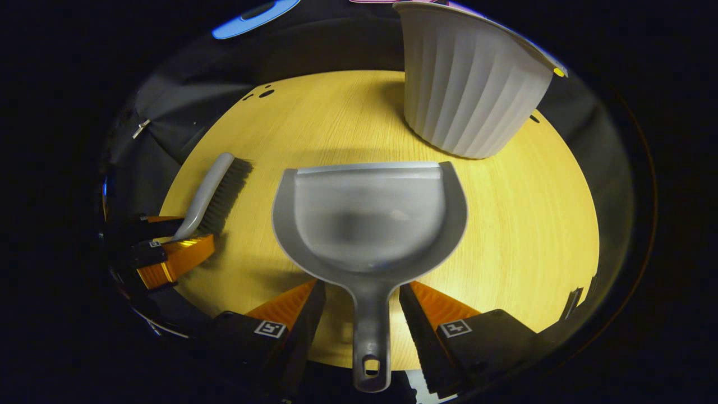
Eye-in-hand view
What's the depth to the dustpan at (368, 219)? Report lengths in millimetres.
171 millimeters
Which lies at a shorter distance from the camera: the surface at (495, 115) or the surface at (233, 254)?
the surface at (495, 115)
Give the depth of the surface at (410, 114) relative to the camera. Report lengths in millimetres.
214 millimeters
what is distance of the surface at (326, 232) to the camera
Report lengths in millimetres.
170 millimeters
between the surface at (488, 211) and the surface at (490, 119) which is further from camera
the surface at (488, 211)
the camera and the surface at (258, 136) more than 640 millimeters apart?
no
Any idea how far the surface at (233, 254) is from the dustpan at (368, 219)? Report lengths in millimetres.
200 millimeters
